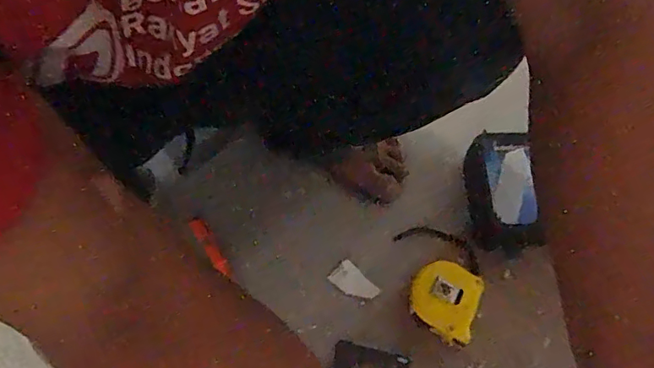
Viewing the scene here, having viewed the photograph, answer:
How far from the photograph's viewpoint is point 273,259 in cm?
59.3

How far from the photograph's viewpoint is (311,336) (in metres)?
0.564

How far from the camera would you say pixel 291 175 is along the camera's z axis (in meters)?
0.633

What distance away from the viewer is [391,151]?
64.7 cm

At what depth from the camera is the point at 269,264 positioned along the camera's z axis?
58.9cm

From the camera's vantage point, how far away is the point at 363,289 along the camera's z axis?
59.4cm

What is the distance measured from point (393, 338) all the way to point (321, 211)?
0.580ft

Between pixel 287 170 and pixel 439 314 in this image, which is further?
pixel 287 170

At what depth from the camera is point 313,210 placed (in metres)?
0.627

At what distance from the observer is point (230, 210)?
1.954 ft

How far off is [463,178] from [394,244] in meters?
0.120

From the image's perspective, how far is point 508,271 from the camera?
1.856 feet

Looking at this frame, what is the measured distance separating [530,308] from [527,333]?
0.090 feet

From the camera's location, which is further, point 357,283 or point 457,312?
point 357,283

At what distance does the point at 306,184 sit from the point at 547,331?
0.326 metres

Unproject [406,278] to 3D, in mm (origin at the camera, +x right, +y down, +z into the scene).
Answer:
(97, 115, 599)

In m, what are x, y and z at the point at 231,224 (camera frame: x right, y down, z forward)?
(-0.115, 0.048, 0.592)

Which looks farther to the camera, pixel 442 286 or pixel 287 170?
pixel 287 170

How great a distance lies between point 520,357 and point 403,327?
0.129m

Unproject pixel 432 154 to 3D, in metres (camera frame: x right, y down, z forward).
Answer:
(0.136, -0.039, 0.634)

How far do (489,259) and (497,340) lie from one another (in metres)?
0.091
